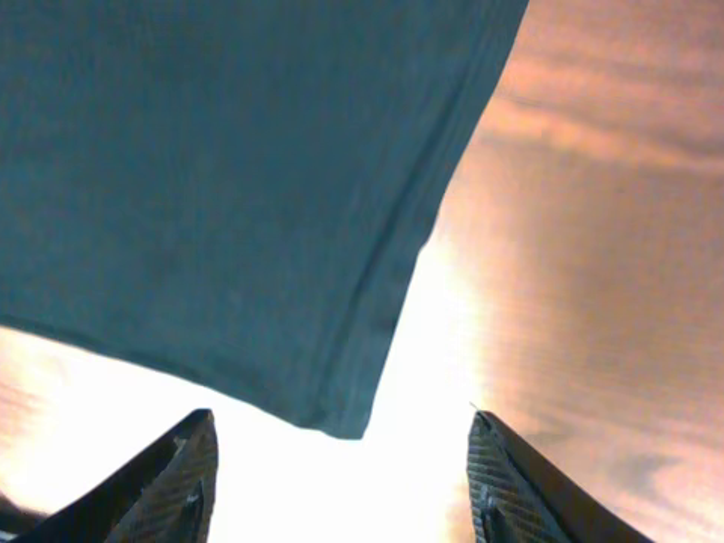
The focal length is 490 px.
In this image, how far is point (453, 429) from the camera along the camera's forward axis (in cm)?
34.7

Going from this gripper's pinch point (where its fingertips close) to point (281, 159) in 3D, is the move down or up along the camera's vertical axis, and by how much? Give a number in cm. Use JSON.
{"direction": "up", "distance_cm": 10.2}

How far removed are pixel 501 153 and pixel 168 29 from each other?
202mm

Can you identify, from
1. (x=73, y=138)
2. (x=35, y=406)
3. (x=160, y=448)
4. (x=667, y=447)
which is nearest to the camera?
(x=160, y=448)

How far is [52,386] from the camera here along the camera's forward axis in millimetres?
367

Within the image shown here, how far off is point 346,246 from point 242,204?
0.230 ft

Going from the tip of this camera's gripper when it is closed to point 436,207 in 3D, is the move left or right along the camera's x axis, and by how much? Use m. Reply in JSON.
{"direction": "right", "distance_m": 0.048}

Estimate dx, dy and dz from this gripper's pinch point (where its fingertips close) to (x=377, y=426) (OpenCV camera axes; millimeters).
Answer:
(15, 77, 257)

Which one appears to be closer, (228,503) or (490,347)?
(490,347)

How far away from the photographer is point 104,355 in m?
0.353

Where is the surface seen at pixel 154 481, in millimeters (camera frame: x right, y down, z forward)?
(-28, 28, 64)

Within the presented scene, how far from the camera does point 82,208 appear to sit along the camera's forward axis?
0.314m

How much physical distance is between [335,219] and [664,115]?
0.622ft

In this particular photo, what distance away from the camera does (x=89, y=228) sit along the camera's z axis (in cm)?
31.9

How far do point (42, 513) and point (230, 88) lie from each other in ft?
1.324

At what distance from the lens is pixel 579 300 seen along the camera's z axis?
12.06 inches

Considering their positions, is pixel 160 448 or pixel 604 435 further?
pixel 604 435

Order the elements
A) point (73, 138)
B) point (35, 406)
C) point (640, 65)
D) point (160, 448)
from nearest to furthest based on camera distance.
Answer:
1. point (160, 448)
2. point (640, 65)
3. point (73, 138)
4. point (35, 406)

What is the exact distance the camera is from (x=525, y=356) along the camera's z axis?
1.060ft

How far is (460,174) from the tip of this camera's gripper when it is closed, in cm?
22.1

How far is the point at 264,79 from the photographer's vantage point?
10.90 inches

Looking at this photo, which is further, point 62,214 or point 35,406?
point 35,406

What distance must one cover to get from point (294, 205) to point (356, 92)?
7.6cm

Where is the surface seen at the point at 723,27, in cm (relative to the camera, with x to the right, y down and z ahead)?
(18.1, -12.2, 25.0)

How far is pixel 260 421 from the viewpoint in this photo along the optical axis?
0.361m

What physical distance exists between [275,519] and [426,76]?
348mm

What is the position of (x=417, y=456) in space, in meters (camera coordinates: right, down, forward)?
(0.040, 0.135, 0.359)
